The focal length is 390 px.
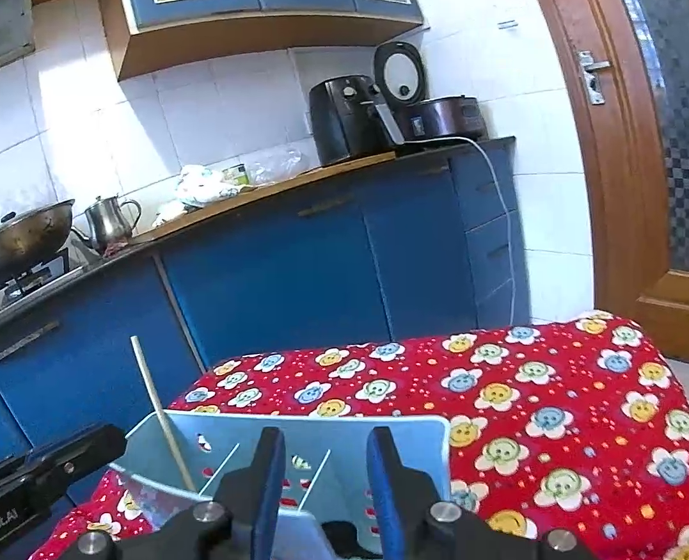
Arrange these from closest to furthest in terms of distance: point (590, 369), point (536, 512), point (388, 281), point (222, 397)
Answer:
1. point (536, 512)
2. point (590, 369)
3. point (222, 397)
4. point (388, 281)

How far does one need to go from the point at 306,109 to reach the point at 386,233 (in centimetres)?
70.5

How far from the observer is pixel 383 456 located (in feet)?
0.33

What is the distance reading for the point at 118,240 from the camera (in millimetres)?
930

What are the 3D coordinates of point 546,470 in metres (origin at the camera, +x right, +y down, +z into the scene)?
(0.144, 0.127, 0.225)

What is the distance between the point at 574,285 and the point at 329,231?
39.72 inches

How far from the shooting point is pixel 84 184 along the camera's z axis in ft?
3.10

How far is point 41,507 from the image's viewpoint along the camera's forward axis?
0.10m

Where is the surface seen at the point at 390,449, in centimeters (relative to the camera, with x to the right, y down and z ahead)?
(1.4, 4.8, 10.5)

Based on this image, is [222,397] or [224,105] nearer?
[222,397]

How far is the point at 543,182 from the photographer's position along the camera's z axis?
1269mm

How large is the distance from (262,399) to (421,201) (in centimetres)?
77.0

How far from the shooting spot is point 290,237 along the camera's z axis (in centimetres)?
80.5

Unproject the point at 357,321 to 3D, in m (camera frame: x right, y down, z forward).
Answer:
(0.032, 0.099, 0.933)

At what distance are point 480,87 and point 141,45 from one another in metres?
1.15

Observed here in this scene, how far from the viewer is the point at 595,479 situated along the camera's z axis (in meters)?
0.20

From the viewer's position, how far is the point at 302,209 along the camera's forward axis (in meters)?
0.82

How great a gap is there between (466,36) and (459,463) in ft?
4.92

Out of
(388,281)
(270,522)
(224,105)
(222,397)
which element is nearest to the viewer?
(270,522)

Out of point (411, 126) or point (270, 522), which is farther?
point (411, 126)

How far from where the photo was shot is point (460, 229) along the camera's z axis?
3.789 ft

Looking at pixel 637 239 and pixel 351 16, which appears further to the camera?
pixel 351 16

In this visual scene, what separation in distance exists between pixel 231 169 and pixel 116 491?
104.8cm
